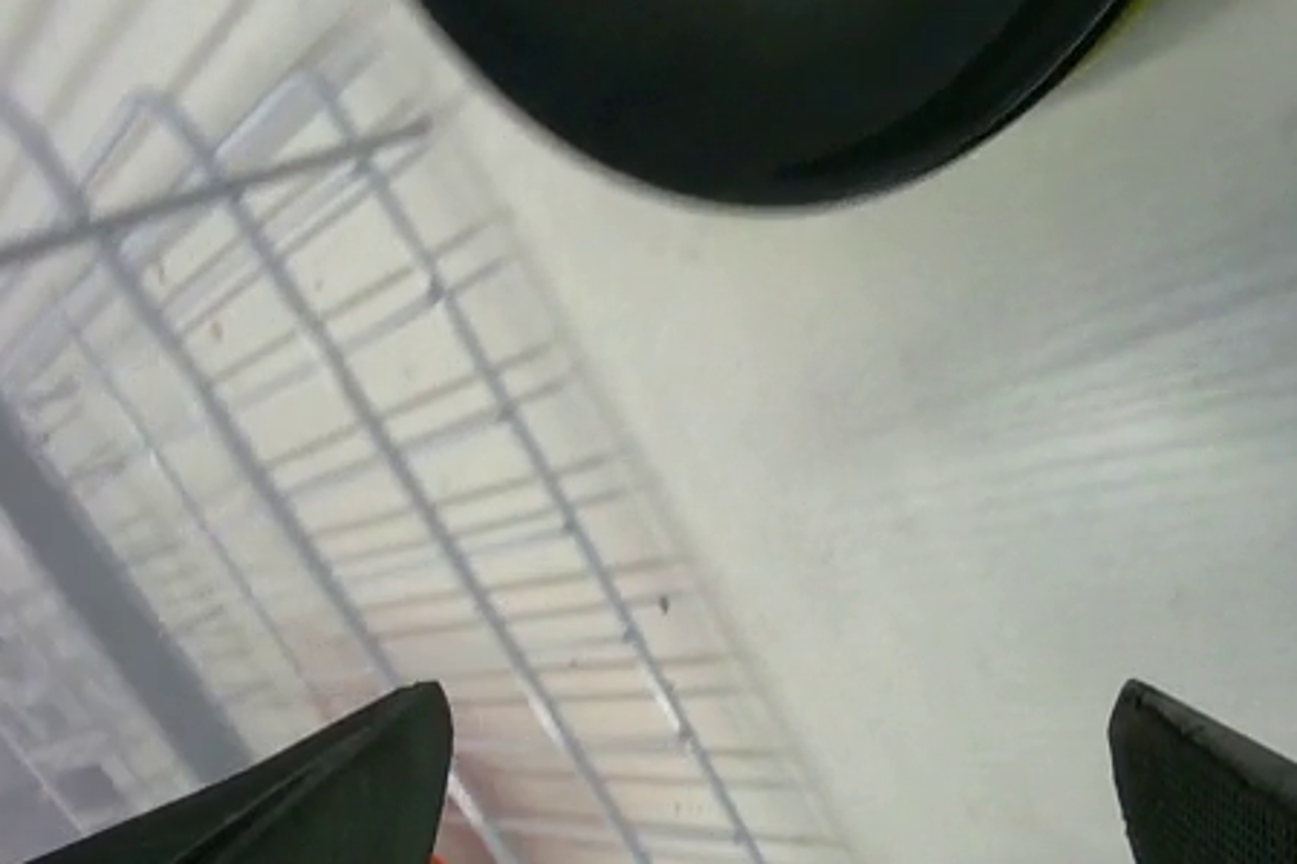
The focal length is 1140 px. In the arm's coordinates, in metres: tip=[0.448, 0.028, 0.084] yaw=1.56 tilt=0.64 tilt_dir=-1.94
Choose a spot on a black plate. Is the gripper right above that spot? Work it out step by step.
Black plate: pixel (749, 7)
Where the gripper would land: (1017, 414)
Offset right in the image ≈ -0.041 m
Offset up in the image ≈ 0.065 m
Image right, in the arm's axes = (cos(yaw), sin(yaw)) = (cos(1.56), sin(1.56)) = (0.011, 1.000)
Image up, in the arm's axes = (-sin(yaw), cos(yaw)) = (-1.000, 0.011)
Move = offset right × image right + offset up × image up = -0.041 × (0.011, 1.000) + 0.065 × (-1.000, 0.011) = (-0.065, -0.040) m
New position = tip + move = (0.448, 0.028) + (-0.065, -0.040) = (0.383, -0.012) m
Distance to move = √((-0.065)² + (-0.040)²) = 0.076 m
Lined up (within 0.02 m)? 0.076 ≥ 0.02, so no
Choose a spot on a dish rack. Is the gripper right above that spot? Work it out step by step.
Dish rack: pixel (218, 460)
Where the gripper would land: (1017, 414)
Offset right in the image ≈ -0.292 m
Offset up in the image ≈ -0.123 m
Image right, in the arm's axes = (cos(yaw), sin(yaw)) = (cos(1.56), sin(1.56)) = (0.011, 1.000)
Image up, in the arm's axes = (-sin(yaw), cos(yaw)) = (-1.000, 0.011)
Move = offset right × image right + offset up × image up = -0.292 × (0.011, 1.000) + (-0.123) × (-1.000, 0.011) = (0.120, -0.293) m
New position = tip + move = (0.448, 0.028) + (0.120, -0.293) = (0.568, -0.265) m
Distance to move = √(0.120² + (-0.293)²) = 0.317 m
Lined up (within 0.02 m)? 0.317 ≥ 0.02, so no
